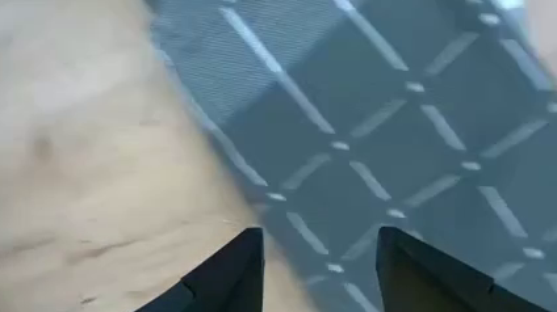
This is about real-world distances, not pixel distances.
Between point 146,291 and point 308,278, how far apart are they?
0.218 ft

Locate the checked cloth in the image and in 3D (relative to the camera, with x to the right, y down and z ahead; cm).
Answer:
(397, 146), at (4.6, -0.4, 16.8)

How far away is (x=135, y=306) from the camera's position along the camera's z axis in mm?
170

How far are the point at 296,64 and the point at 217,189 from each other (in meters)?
0.058

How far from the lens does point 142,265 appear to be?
16.9 cm

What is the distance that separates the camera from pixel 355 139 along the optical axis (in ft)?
0.547

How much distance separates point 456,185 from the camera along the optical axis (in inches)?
6.70

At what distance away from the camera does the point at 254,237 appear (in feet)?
0.313

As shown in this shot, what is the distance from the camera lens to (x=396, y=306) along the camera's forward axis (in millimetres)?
88

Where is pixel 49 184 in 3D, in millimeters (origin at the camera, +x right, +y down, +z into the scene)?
(-90, 11, 164)

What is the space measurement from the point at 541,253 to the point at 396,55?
0.333 ft

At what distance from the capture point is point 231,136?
0.543 ft

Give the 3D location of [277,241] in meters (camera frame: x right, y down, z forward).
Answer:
(0.000, 0.035, 0.172)

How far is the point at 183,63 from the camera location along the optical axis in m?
0.165

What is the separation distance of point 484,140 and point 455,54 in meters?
0.036
